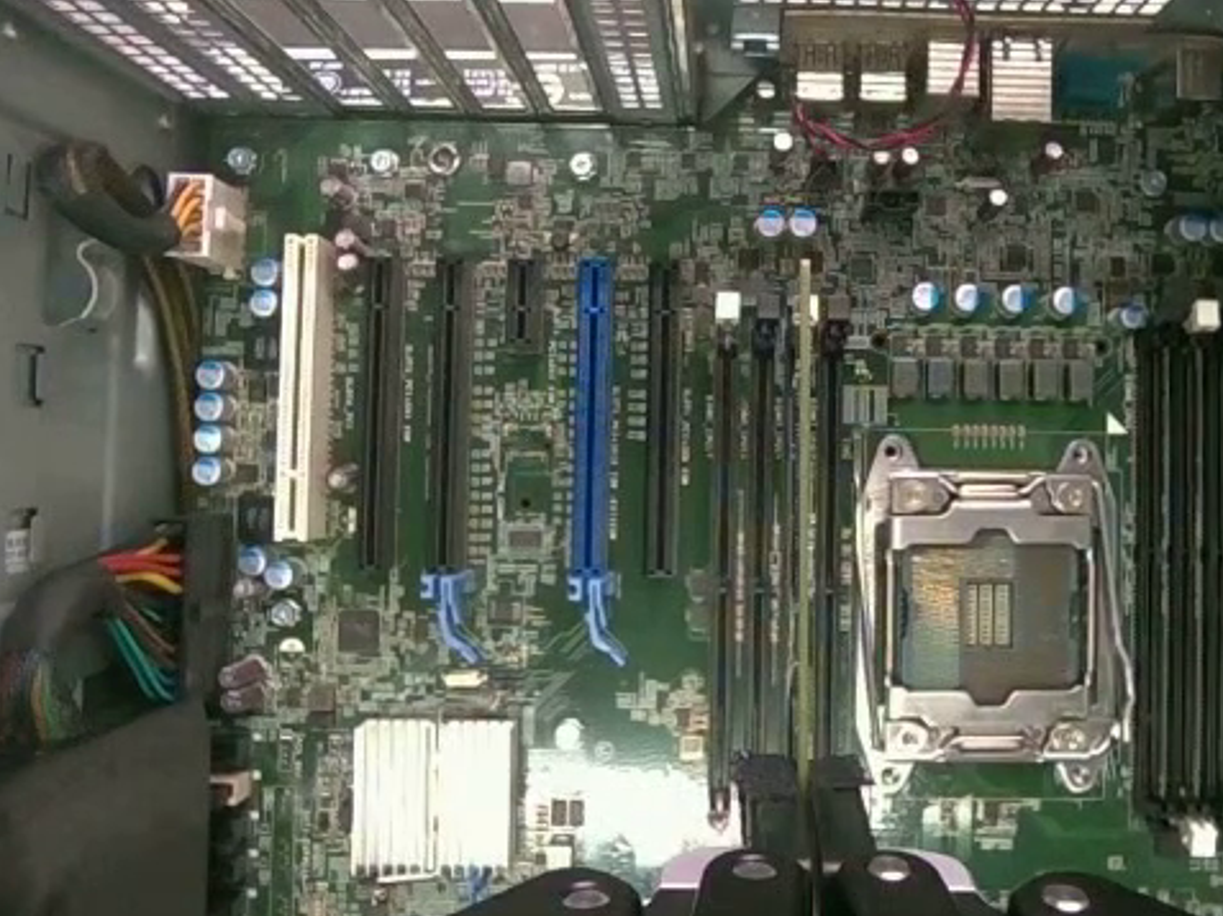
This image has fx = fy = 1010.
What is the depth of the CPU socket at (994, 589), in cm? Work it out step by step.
Actual size ≈ 8.3 cm
Opposite edges: (994, 470), (994, 760)
Size in the image = 760 − 470 = 290 px
Distance from the camera = focal length × actual size ÷ size in the image = 1010 × 8.3 ÷ 290 = 28.9 cm
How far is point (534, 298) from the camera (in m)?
0.293
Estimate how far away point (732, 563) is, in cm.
29.4
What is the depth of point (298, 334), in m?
0.282
